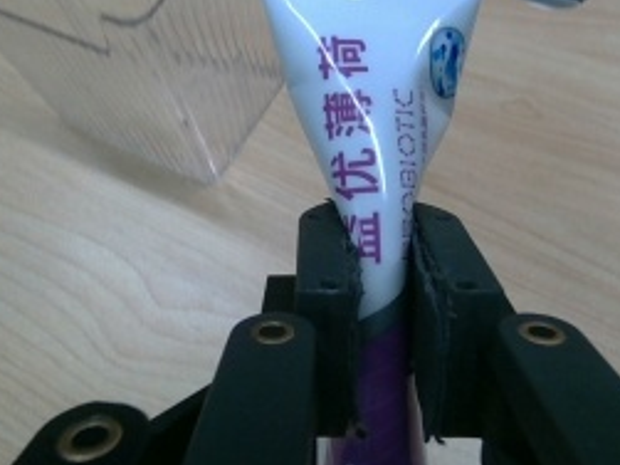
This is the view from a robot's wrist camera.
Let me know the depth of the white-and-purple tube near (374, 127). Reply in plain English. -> The z-distance from the camera to the white-and-purple tube near (374, 127) is 8.6 cm.
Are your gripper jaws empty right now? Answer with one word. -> No
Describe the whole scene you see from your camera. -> Your black gripper is squeezing a tube that is white toward the top and purple lower down, with purple Chinese characters printed on it. Behind it is a pale wood-grain surface, with a clear ribbed plastic container at the upper left.
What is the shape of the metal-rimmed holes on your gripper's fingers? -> The metal-rimmed holes are round.
